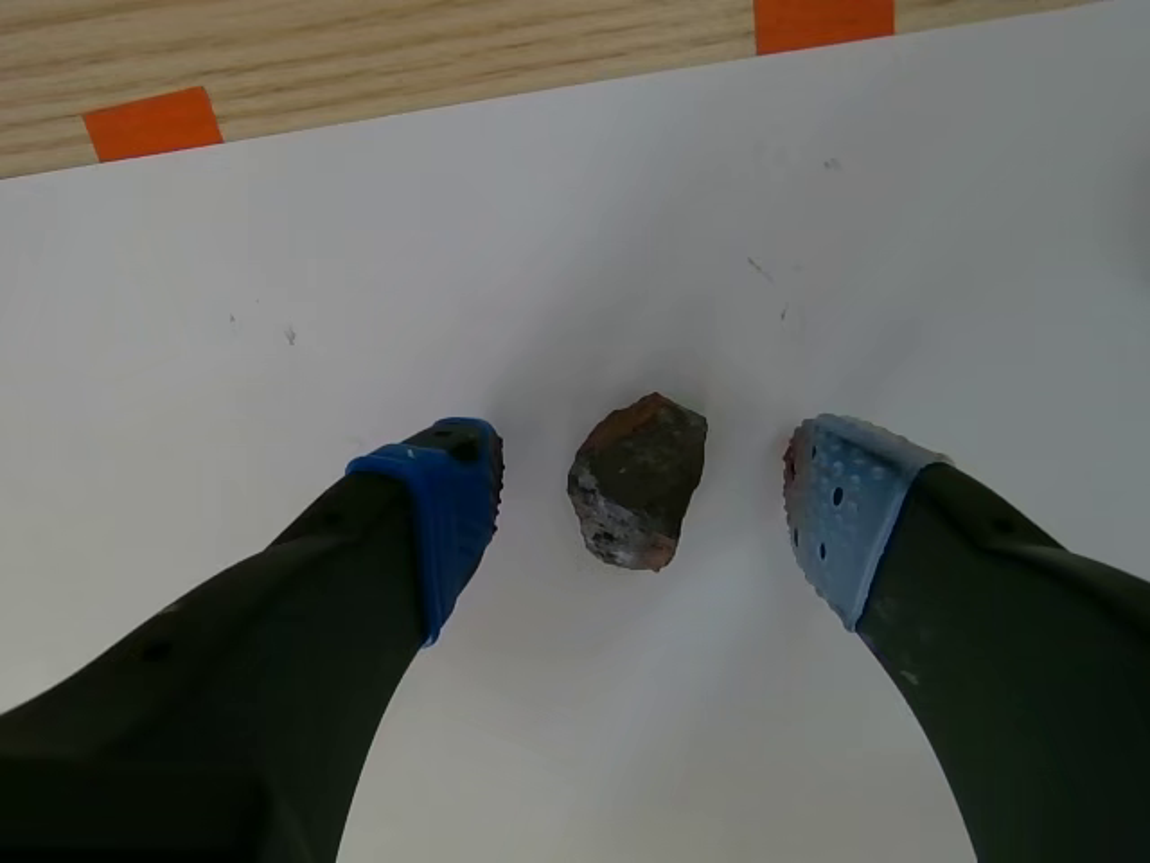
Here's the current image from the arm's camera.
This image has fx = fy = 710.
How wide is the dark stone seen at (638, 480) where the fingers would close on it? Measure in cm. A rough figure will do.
~2 centimeters

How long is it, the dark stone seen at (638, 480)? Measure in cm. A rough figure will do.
~3 centimeters

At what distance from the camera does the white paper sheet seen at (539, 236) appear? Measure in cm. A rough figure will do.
~11 centimeters

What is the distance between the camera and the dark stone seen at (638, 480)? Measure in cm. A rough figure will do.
~11 centimeters

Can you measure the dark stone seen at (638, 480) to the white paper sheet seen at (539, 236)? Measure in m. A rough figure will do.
~0.04 meters

